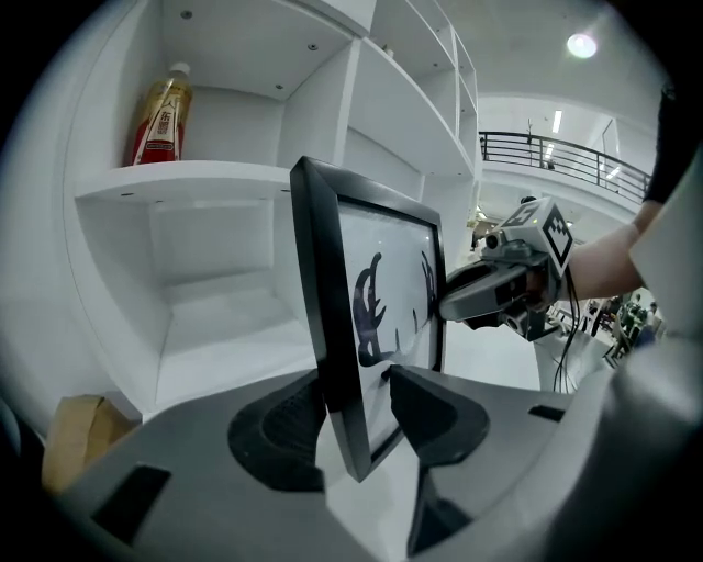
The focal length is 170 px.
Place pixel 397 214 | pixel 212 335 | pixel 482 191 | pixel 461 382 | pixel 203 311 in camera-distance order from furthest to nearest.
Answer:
pixel 482 191, pixel 203 311, pixel 212 335, pixel 397 214, pixel 461 382

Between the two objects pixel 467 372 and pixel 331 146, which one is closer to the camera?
pixel 331 146

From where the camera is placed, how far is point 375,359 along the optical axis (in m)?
0.09

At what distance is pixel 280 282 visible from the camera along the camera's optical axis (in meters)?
0.36

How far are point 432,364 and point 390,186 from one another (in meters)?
0.65

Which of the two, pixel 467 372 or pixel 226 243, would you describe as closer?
pixel 467 372

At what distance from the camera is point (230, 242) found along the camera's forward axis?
0.30 m

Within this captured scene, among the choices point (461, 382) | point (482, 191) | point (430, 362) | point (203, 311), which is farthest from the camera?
point (482, 191)

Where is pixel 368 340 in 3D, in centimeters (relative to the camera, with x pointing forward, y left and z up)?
(8.8, -0.8, -3.1)

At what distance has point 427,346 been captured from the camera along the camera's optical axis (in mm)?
127

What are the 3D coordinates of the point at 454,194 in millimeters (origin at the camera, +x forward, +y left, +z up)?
(635, -458, 407)

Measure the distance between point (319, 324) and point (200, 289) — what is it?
0.38m

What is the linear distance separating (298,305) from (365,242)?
253 mm

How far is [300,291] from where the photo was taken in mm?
286

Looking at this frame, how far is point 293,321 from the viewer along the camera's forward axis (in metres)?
0.31

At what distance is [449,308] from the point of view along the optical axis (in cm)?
14.0

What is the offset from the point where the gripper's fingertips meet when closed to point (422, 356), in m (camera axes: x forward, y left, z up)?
(0.012, -0.048, -0.005)

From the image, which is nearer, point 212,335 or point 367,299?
point 367,299

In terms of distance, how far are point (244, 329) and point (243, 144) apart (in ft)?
1.22

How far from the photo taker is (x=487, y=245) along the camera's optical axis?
17.7 centimetres

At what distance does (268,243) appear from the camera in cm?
36.4

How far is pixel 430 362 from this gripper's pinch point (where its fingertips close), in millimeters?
66

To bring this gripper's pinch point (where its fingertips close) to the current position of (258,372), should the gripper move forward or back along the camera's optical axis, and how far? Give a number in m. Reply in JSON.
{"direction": "forward", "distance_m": 0.089}

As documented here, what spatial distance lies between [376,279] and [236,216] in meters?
0.36

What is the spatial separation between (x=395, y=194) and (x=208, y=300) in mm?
406

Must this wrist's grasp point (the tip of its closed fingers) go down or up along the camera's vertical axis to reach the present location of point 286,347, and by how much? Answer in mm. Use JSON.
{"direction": "down", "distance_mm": 51}

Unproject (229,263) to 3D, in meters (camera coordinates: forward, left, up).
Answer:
(0.316, 0.277, 0.044)
